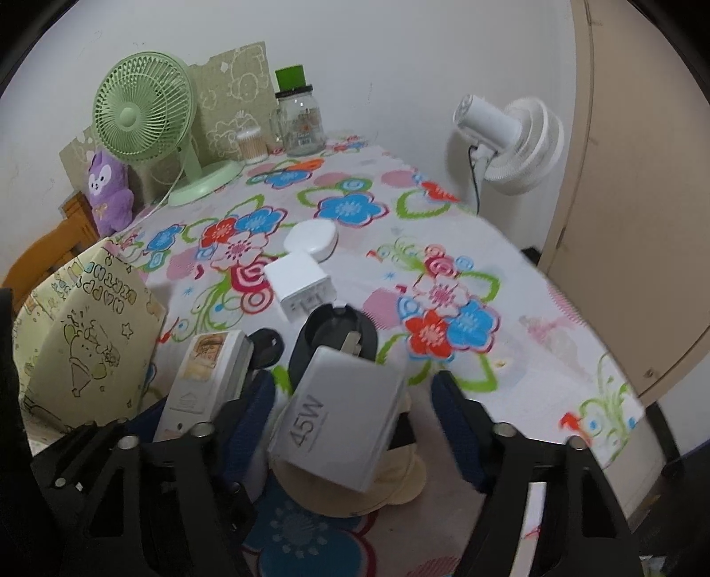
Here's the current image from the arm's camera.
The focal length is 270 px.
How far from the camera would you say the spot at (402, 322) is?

about 0.181 m

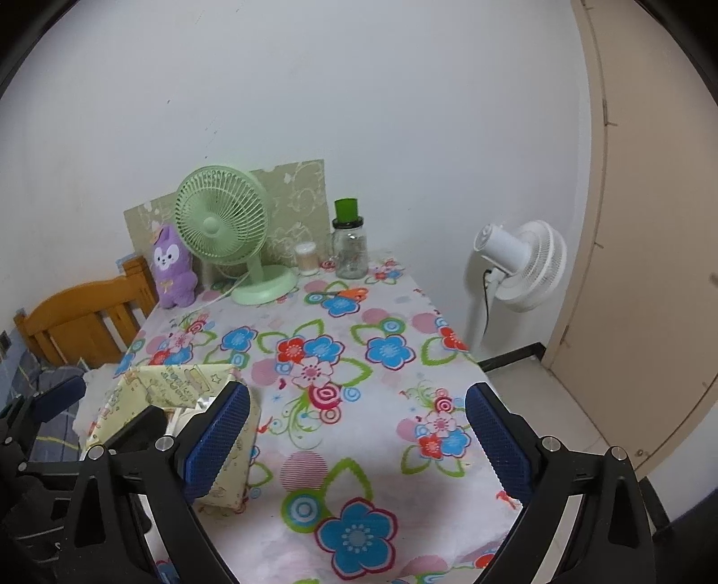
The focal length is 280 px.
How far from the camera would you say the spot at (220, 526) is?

about 0.212 m

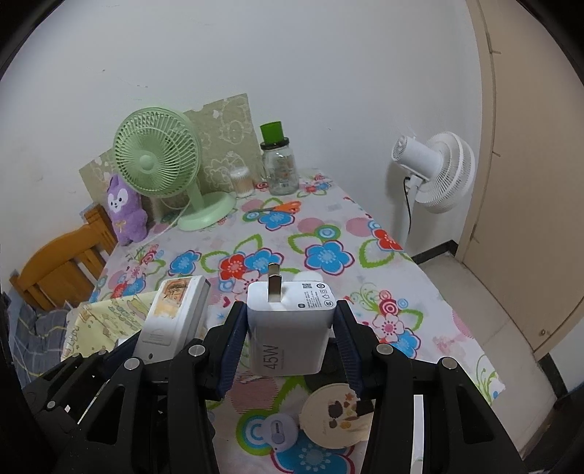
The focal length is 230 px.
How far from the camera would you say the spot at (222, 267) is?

about 0.396 m

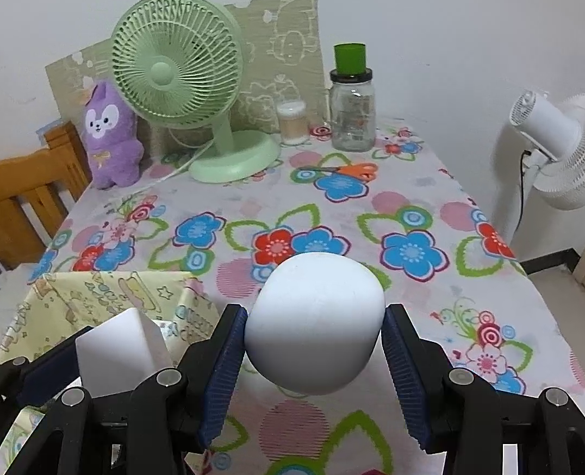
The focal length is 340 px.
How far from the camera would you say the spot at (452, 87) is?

about 0.628 m

